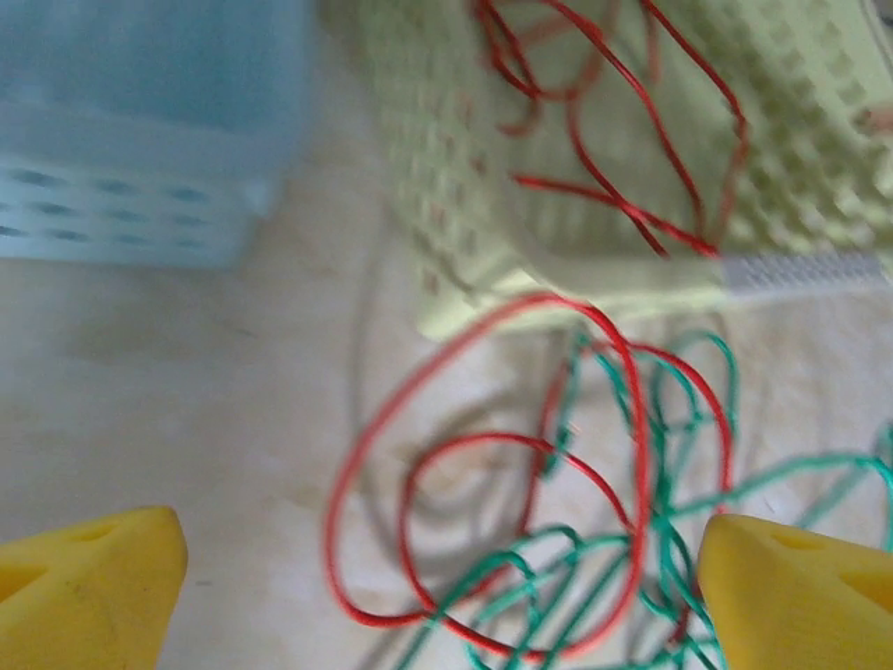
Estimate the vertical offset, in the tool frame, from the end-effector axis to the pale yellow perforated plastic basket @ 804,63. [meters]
It's 0.077 meters up.

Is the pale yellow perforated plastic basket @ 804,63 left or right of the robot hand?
Hmm, right.

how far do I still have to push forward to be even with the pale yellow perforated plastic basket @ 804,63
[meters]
Approx. 0.217 meters.

